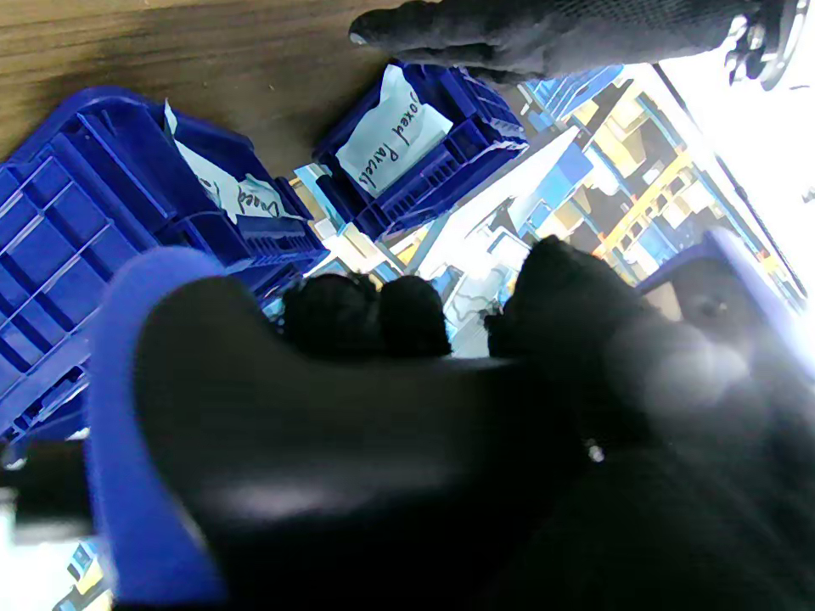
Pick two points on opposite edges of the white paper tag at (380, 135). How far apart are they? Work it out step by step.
Real size ≈ 12.3 cm
Edge pixels: (344, 170), (418, 100)
Size in the image = sqrt((418 - 344)^2 + (170 - 100)^2) = 102 px
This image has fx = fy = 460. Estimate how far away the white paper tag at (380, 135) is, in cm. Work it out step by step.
Depth = focal length * real size / size in the image = 460 * 12.3 / 102 = 55.5 cm
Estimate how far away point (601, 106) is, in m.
1.096
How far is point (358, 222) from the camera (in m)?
0.588
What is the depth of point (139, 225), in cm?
24.9
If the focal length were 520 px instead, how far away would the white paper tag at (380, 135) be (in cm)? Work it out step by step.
Depth = focal length * real size / size in the image = 520 * 12.3 / 102 = 62.7 cm
